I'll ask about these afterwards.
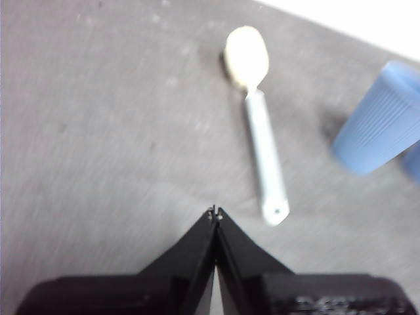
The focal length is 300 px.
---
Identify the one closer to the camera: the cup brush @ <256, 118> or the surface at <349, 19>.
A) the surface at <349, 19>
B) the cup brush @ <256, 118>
B)
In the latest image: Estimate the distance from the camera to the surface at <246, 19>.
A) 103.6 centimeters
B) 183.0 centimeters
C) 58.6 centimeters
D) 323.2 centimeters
C)
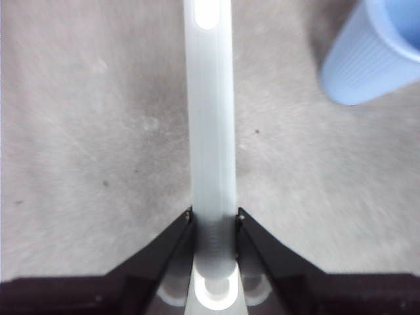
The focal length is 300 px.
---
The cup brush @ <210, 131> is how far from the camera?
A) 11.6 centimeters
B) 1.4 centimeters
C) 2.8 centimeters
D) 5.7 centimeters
A)
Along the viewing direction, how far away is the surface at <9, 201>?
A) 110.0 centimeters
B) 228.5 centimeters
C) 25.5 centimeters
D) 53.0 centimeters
C)
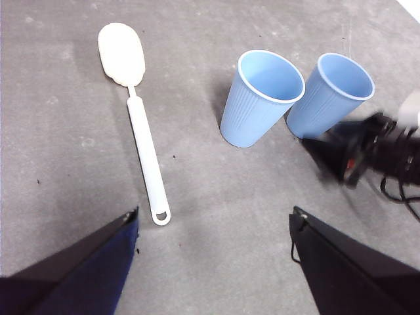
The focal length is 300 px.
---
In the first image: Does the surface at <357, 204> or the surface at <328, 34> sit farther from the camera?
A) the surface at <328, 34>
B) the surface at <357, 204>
A)
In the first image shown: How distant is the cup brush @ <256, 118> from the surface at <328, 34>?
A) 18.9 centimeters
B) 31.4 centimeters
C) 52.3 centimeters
C)
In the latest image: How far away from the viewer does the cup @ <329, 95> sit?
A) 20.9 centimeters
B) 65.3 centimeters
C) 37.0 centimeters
C)
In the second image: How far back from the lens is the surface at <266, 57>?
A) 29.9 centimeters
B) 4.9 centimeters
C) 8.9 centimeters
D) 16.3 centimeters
A)
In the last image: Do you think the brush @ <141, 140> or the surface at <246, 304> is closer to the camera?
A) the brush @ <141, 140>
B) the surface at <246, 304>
B)
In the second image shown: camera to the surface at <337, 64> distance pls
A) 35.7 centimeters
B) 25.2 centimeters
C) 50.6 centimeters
B)
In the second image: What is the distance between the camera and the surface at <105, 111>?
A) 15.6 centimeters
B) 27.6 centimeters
B)
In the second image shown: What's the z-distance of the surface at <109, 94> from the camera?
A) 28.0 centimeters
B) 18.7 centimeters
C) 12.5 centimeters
A)
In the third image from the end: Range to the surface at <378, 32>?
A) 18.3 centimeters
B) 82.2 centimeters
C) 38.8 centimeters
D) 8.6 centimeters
B)
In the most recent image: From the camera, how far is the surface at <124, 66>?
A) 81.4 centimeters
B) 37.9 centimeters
B)
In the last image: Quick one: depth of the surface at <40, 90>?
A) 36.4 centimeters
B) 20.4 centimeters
A)
